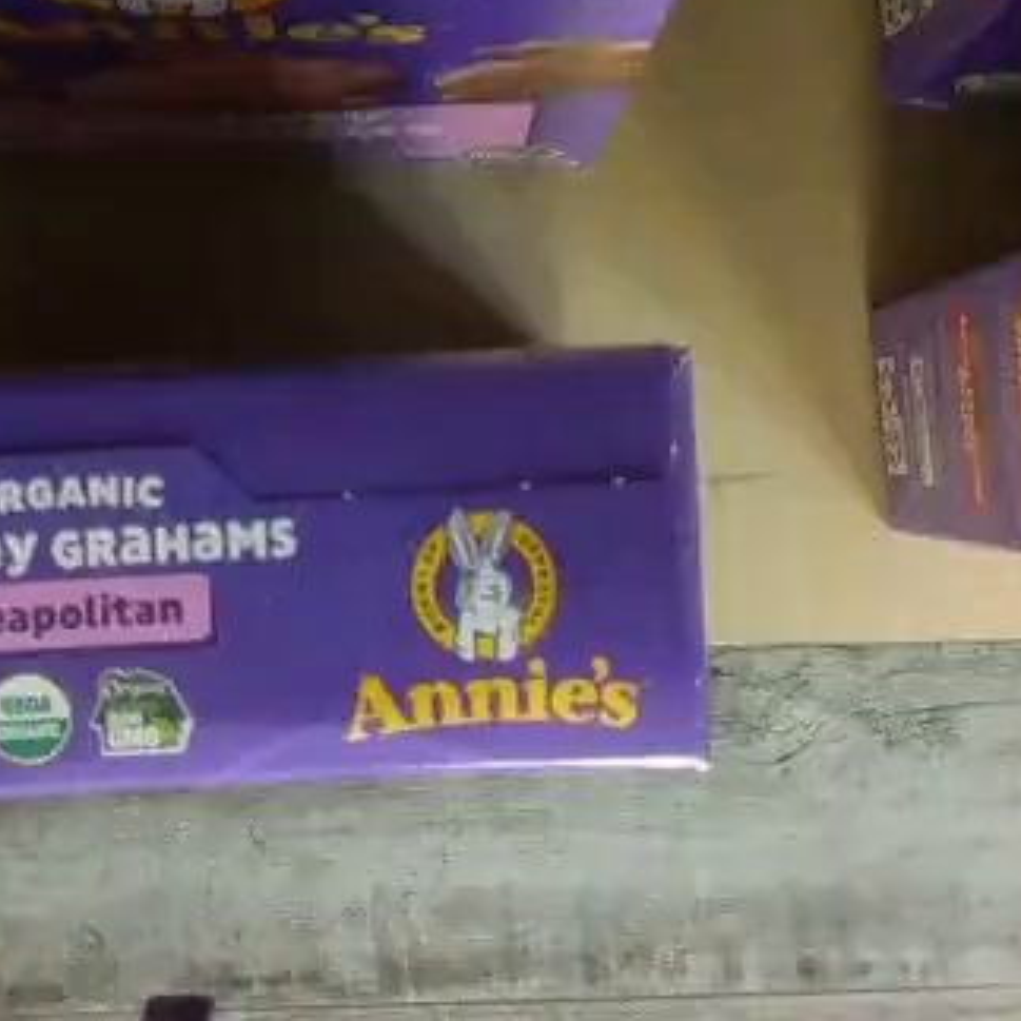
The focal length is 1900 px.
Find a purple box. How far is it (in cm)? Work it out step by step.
Position in the image: (374, 570)
Endpoints: (66, 380), (85, 791)
Apparent size = sqrt((85 - 66)^2 + (791 - 380)^2) = 411 px
Real size ≈ 4.4 cm
Distance from the camera = focal length * real size / apparent size = 1900 * 4.4 / 411 = 20.3 cm
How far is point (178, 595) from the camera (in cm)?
20.5
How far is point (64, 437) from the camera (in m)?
0.21
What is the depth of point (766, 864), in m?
0.46
